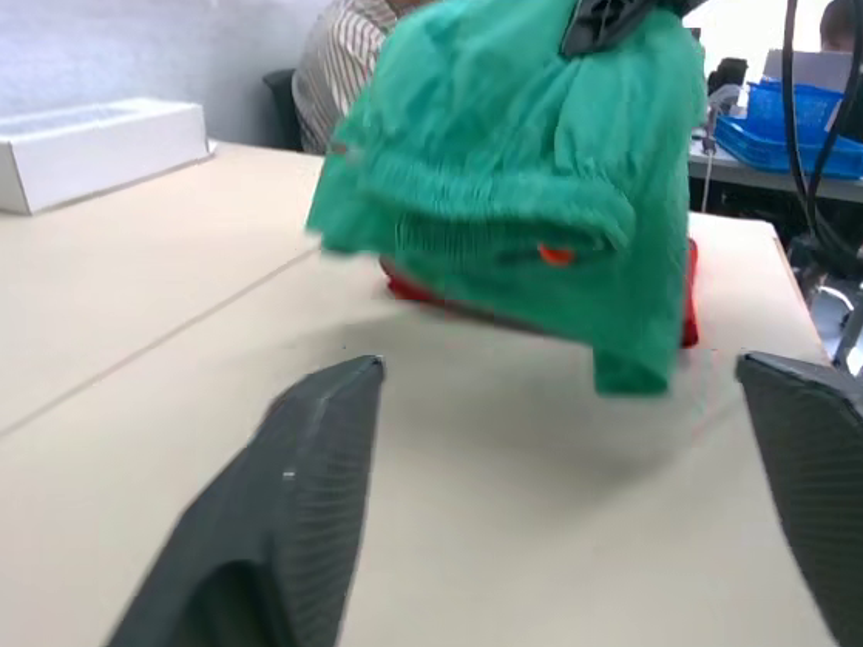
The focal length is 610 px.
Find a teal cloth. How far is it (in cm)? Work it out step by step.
Location: (485, 147)
Opposite edges: (380, 58), (686, 217)
Span in the image = √((686 − 380)² + (217 − 58)²) = 345 px
Physical span ≈ 15.9 cm
Depth = focal length × physical span ÷ span in the image = 610 × 15.9 ÷ 345 = 28.1 cm
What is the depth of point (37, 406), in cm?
29.4
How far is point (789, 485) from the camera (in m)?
0.08
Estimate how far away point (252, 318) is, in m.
0.40
